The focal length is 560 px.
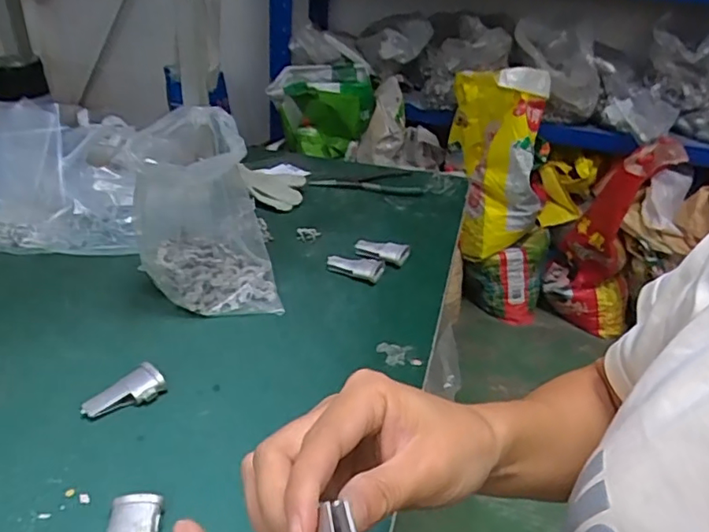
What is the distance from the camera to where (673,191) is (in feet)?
5.605

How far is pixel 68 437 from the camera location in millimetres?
450

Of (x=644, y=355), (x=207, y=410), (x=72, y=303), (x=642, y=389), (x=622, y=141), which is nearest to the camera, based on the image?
(x=642, y=389)

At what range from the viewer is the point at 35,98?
71.7 cm

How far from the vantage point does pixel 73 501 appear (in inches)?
15.88

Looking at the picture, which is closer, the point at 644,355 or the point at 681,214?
the point at 644,355

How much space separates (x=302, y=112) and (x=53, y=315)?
131.8cm

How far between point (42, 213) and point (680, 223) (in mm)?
1622

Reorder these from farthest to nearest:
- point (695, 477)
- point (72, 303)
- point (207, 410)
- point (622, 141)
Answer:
point (622, 141), point (72, 303), point (207, 410), point (695, 477)

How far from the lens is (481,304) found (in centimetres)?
179.3

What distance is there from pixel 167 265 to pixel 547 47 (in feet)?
4.704

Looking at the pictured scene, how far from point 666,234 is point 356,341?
140.6cm

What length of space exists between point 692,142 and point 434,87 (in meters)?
0.769

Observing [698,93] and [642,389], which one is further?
[698,93]

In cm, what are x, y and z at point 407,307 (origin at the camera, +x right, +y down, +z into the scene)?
(5.8, 4.5, 61.9)

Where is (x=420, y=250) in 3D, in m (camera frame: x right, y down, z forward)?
(0.083, -0.019, 0.707)

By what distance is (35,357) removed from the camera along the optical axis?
1.735ft

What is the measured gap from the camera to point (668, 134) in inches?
62.98

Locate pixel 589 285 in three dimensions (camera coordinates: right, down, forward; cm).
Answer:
(72.4, 5.9, 173.4)

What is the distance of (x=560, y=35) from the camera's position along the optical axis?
5.480ft

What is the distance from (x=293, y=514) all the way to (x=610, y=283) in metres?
1.749

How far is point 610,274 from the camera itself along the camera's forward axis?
1731mm

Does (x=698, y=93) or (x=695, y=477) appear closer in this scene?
(x=695, y=477)
